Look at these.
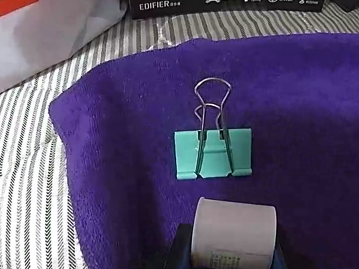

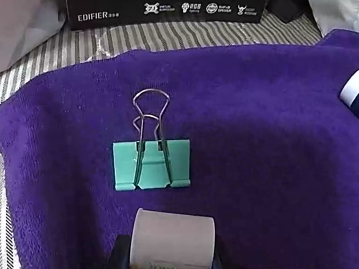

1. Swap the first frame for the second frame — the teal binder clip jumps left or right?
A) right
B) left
B) left
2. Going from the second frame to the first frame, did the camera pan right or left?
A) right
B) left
B) left
